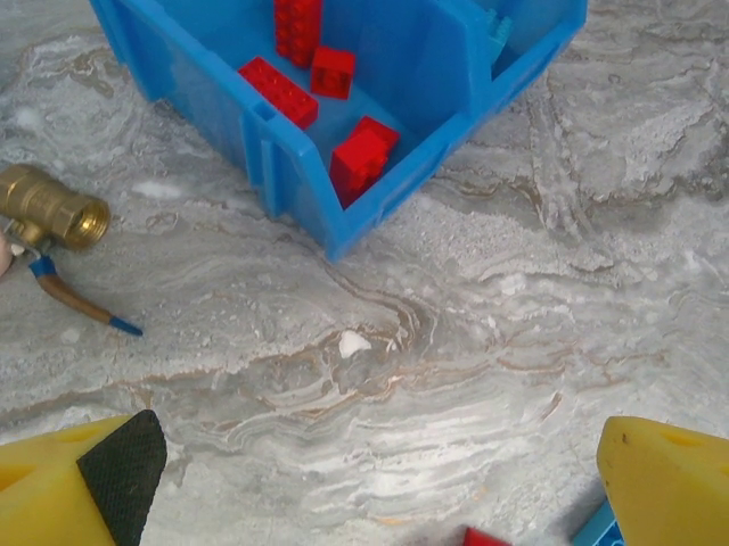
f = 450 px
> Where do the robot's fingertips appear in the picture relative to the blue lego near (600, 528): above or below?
Above
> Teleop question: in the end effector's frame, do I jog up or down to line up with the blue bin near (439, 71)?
Up
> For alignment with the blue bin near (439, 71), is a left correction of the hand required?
No
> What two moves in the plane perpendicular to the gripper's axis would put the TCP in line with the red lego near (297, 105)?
60 millimeters left, 41 millimeters up
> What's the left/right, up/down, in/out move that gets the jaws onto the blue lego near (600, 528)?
140 millimeters right, 188 millimeters down, 111 millimeters forward
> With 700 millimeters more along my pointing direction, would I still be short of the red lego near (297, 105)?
No
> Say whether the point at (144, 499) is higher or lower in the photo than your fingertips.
Lower
